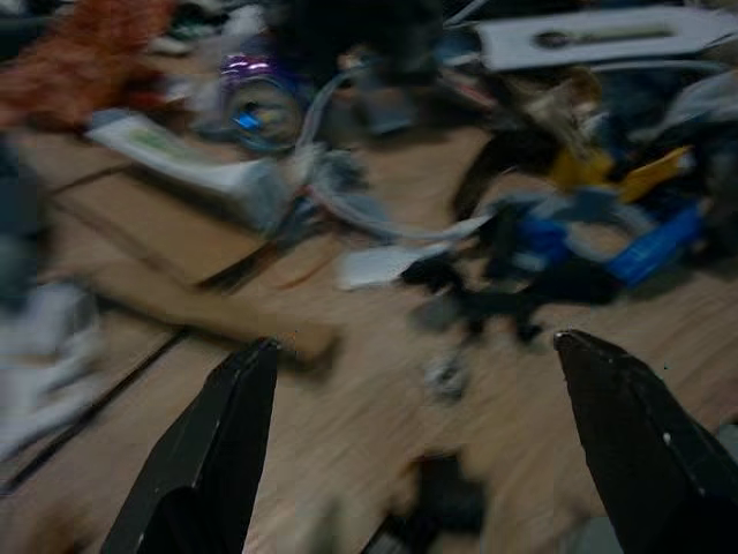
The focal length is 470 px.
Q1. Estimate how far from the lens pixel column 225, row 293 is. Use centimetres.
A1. 22.7 centimetres.

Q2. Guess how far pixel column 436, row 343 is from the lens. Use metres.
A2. 0.201 metres.

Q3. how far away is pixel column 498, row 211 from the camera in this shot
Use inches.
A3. 9.6 inches.

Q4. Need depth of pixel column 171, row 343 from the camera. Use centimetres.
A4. 20.7 centimetres.

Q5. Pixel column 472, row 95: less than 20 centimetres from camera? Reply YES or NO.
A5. NO.

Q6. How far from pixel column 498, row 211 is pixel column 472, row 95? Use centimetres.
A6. 12.1 centimetres.

